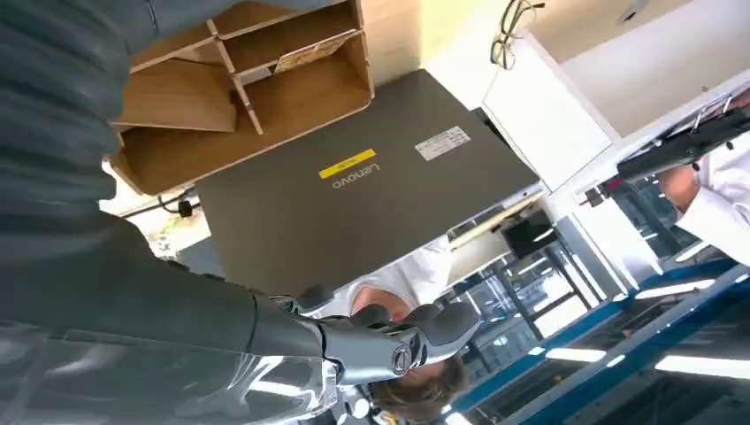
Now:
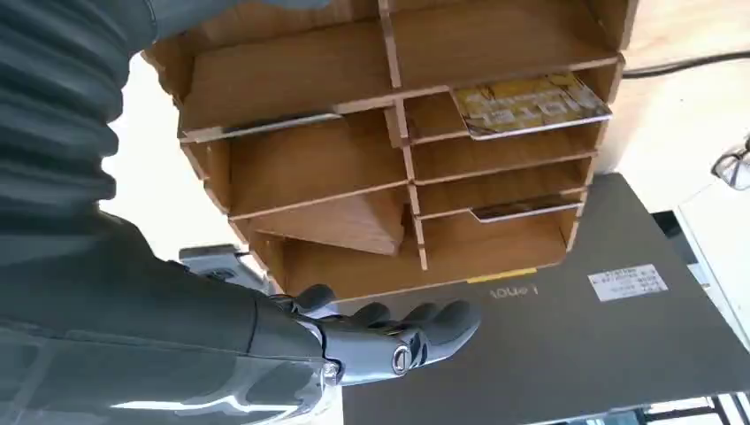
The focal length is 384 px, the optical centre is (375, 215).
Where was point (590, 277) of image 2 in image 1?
[416, 146]
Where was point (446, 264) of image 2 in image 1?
[279, 128]
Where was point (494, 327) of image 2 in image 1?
[351, 203]
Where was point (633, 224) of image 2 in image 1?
[439, 102]
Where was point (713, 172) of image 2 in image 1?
[492, 61]
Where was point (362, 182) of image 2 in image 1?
[171, 45]
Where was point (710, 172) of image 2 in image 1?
[490, 61]
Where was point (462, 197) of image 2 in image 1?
[267, 51]
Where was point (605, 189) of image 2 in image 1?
[415, 80]
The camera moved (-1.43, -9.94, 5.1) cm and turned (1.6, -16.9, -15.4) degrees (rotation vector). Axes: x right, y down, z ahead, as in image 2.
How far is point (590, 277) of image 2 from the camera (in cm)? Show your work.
In image 1: (416, 146)
Lens distortion: small
With the camera's turn undone = (416, 146) rotated by (-1.6, 16.9, 15.4) degrees = (554, 182)
Parallax in y = 182 - 277 = -95 px
Pixels from centre = 182 - 215 = -33 px
Depth = (focal length · move down - pixels from centre · move ahead) / parallax = (384 · (-9.94) - (-33) · 5.1) / (-95) = (-3816.96 - (-168.3)) / (-95) = -3648.66 / (-95) = 38.4 cm
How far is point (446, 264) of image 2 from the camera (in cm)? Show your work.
In image 1: (279, 128)
Lens distortion: small
With the camera's turn undone = (279, 128) rotated by (-1.6, 16.9, 15.4) degrees = (417, 134)
Parallax in y = 134 - 264 = -130 px
Pixels from centre = 134 - 215 = -81 px
Depth = (focal length · move down - pixels from centre · move ahead) / parallax = (384 · (-9.94) - (-81) · 5.1) / (-130) = (-3816.96 - (-413.1)) / (-130) = -3403.86 / (-130) = 26.2 cm
